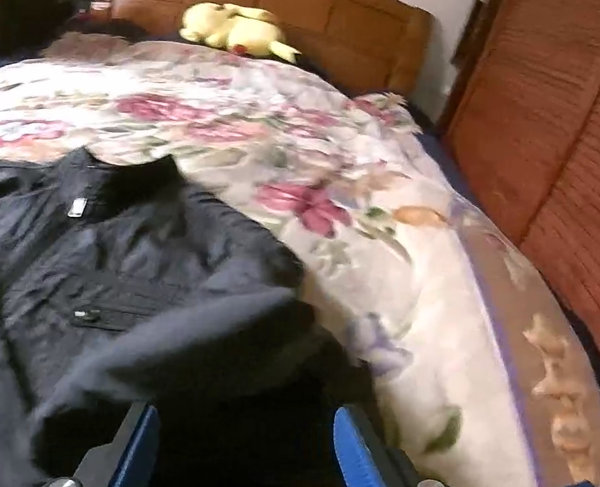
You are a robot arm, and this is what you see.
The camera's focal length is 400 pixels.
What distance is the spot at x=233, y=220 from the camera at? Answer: The spot at x=233, y=220 sits about 38.0 centimeters away.
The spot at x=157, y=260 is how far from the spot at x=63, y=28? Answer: I get 147.3 centimeters.
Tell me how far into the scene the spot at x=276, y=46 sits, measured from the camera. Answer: Somewhere near 131.1 centimeters.
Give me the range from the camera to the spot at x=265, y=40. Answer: It's roughly 129.8 centimeters from the lens.
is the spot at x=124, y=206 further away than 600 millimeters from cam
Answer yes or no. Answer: No
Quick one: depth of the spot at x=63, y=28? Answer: 119.3 centimeters, roughly.
